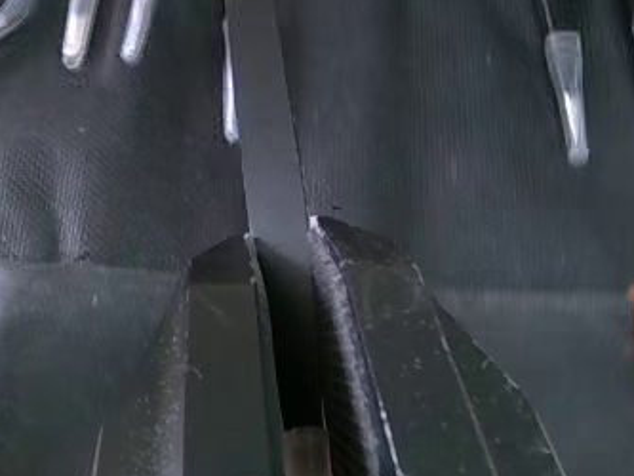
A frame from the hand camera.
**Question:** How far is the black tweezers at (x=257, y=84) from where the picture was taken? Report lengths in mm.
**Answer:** 113 mm.

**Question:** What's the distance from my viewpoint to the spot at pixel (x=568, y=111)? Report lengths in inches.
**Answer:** 6 in.

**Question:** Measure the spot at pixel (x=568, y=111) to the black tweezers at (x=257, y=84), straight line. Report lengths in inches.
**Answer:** 3 in.

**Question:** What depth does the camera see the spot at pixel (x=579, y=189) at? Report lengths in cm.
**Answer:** 14 cm.

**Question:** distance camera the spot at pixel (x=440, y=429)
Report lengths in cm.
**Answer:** 6 cm.

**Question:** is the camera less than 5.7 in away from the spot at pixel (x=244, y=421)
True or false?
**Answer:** True.

